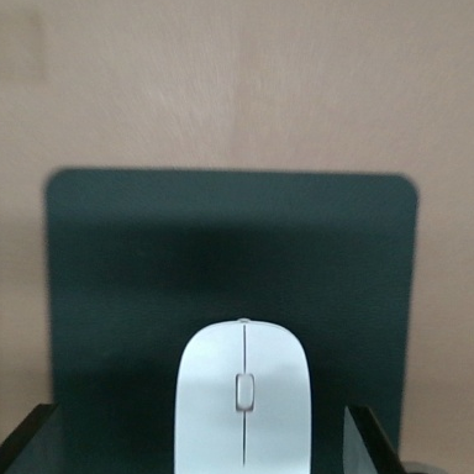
**Question:** In its own camera frame, must the tool tip rise or drop to point straight at the mouse at (245, 430)?
**Answer:** down

**Question:** What's the distance from my viewpoint to the mouse at (245, 430)? No need to be exact. Write numbers in words.
**Answer:** twenty-one centimetres

**Question:** Align with the mouse at (245, 430): left or right?
**Answer:** right

